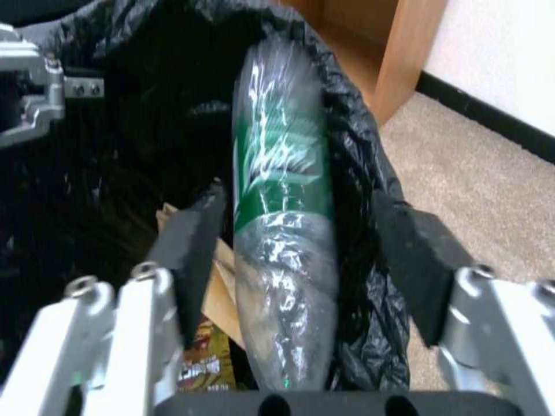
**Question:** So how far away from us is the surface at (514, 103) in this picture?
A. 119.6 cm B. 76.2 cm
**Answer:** B. 76.2 cm

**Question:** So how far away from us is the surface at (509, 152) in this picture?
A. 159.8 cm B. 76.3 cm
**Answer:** B. 76.3 cm

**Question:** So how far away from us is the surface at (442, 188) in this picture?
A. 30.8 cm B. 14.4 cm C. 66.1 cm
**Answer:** C. 66.1 cm

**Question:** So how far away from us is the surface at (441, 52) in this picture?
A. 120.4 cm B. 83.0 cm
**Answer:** B. 83.0 cm

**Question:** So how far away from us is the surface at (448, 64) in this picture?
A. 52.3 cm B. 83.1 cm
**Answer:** B. 83.1 cm

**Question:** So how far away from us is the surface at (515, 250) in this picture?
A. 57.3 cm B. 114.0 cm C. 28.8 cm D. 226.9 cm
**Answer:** A. 57.3 cm

